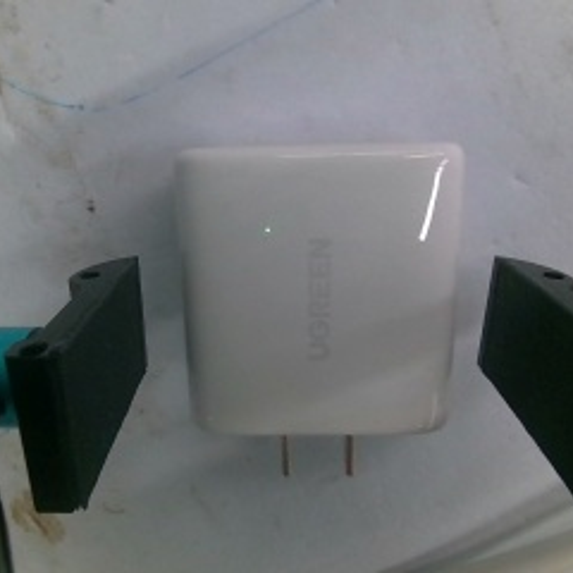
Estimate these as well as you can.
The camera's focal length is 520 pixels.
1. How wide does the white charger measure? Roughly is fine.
4 cm
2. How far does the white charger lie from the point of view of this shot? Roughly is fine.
8 cm
